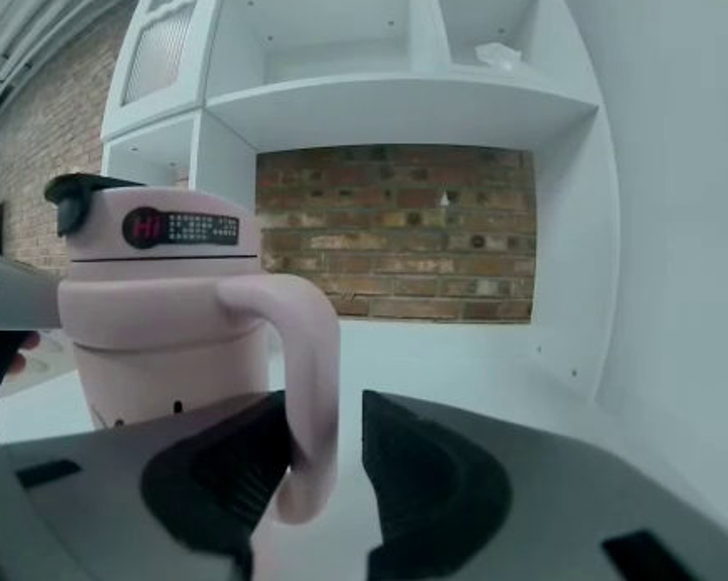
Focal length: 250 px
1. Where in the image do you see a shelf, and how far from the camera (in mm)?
x=404, y=97, 341 mm
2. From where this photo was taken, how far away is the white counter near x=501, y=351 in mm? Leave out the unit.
560
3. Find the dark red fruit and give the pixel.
can't see any dark red fruit
